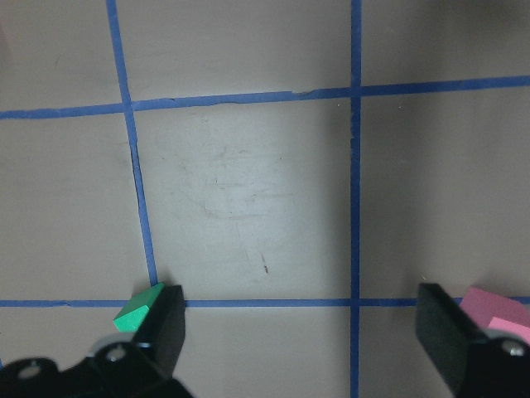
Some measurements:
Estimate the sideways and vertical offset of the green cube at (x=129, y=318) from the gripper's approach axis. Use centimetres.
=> left: 17.2cm / down: 14.6cm
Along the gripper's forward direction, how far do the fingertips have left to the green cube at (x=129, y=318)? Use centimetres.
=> about 23.6cm
